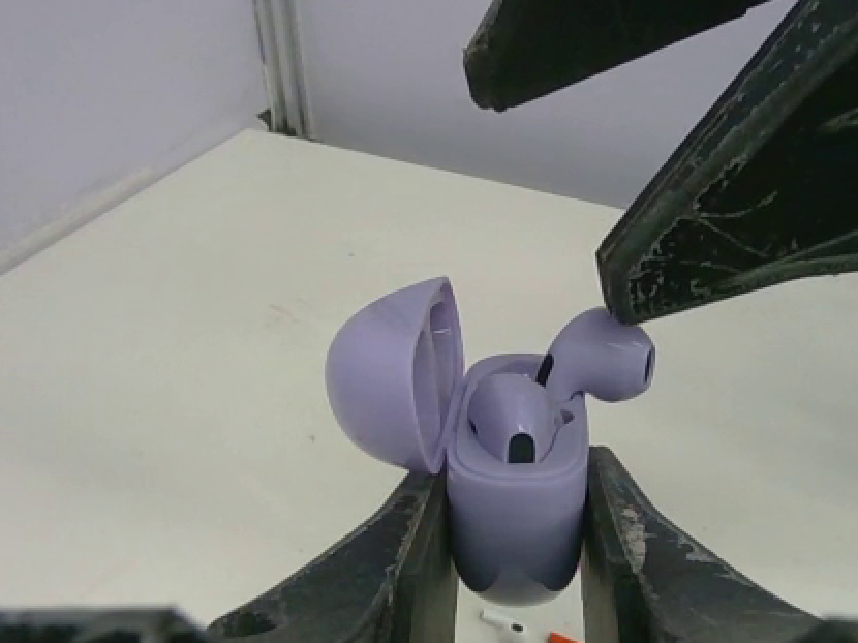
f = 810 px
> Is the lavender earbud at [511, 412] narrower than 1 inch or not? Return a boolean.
true
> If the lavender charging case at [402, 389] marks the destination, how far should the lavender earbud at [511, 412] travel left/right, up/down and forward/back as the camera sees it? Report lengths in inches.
0.6 inches to the left, 0.1 inches up, 0.0 inches back
